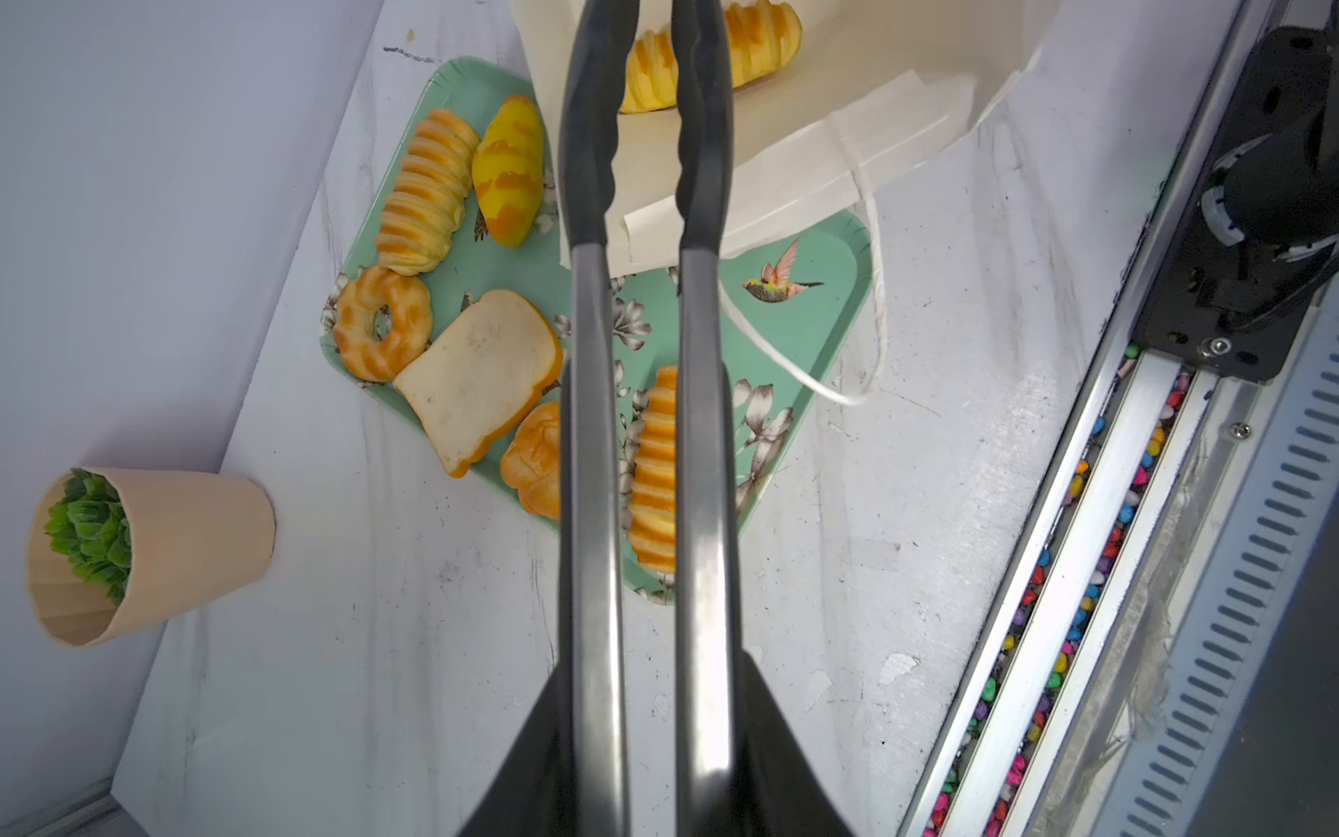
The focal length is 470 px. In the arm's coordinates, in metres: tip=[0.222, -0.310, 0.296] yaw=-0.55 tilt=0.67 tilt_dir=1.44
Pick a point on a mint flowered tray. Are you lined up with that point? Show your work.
Mint flowered tray: at (802, 306)
Spot straight below the gripper: (653, 685)
Offset right in the picture ~ 0.035 m
Offset up in the picture ~ 0.160 m
Picture right, in the arm's axes = (cos(yaw), sin(yaw)) = (cos(-0.55), sin(-0.55)) = (0.853, -0.523)
Picture up, in the arm's axes = (-sin(yaw), cos(yaw)) = (0.523, 0.853)
Move = offset right * picture right + offset up * picture up = 0.035 * (0.853, -0.523) + 0.160 * (0.523, 0.853) = (0.114, 0.118) m
Goal = tip + move = (0.222, -0.310) + (0.114, 0.118) = (0.336, -0.192) m
Distance to move = sqrt(0.114**2 + 0.118**2) = 0.164 m
Lined up (within 0.02 m)? 0.164 >= 0.02, so no
